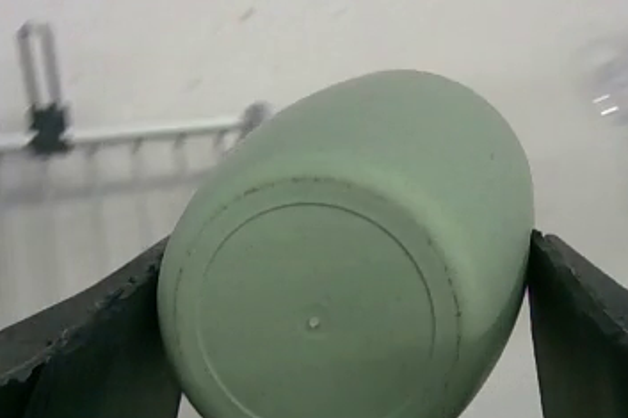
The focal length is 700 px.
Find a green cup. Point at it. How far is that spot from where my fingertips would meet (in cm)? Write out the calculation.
Where the fingertips would meet: pixel (360, 280), depth ≈ 14.8 cm
Green cup: pixel (346, 258), depth ≈ 10.5 cm
Ahead = object depth - fingertip depth = 10.5 - 14.8 = -4.3 cm
Right of the fingertips ≈ 0.0 cm
Down from the fingertips ≈ -1.0 cm
Straight-line distance = √(ahead² + right² + down²) = √((-4.3)² + 0.0² + (-1.0)²) = 4.4 cm
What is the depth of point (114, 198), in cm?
42.4
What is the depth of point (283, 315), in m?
0.107
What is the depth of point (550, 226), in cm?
53.1
